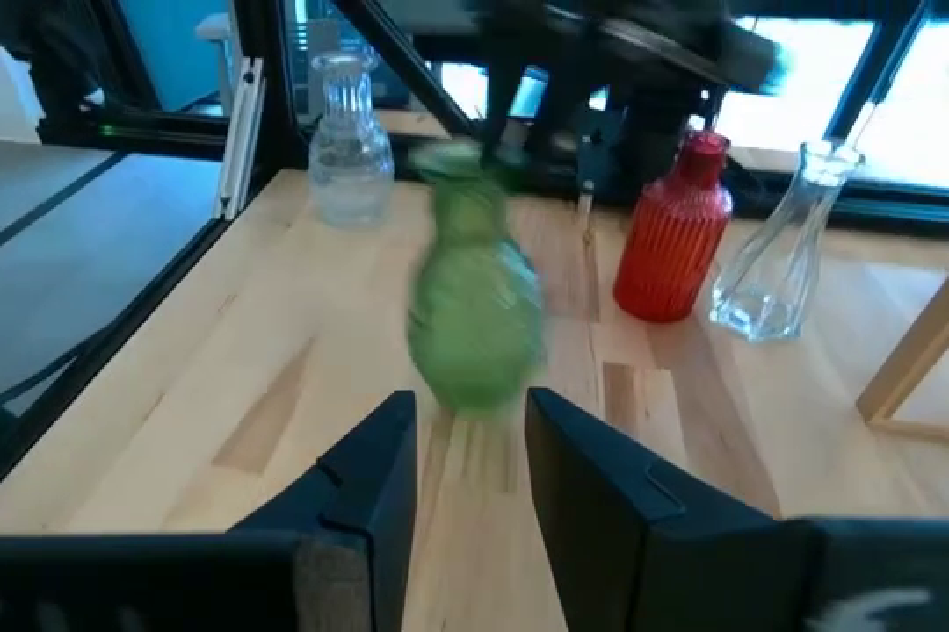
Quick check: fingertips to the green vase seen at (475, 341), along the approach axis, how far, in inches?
5.5 inches.
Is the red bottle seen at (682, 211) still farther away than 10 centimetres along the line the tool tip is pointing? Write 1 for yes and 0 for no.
1
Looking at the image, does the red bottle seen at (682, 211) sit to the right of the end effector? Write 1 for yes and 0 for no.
1
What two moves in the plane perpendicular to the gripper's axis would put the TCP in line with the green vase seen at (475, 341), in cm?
Right by 1.4 centimetres and down by 4.4 centimetres.
